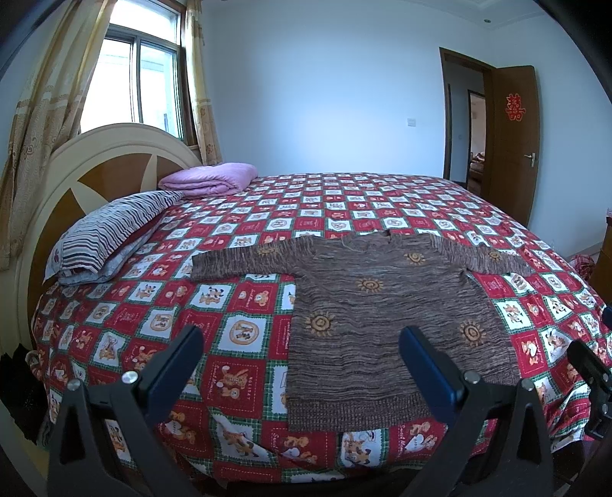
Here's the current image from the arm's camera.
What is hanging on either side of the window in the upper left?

Patterned beige curtains

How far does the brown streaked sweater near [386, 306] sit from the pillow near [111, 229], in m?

roughly 0.742 m

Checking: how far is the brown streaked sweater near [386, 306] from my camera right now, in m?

It's about 0.396 m away.

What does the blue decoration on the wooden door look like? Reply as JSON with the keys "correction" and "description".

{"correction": "The decoration is red, not blue.", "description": "It looks like a cut-out Chinese-style character stuck on the upper part of the door."}

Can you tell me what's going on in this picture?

Dark gripper jaws reach toward a brownish knitted sweater spread out on a large bed with a red and white patterned cover, in a bedroom with a window and an open door.

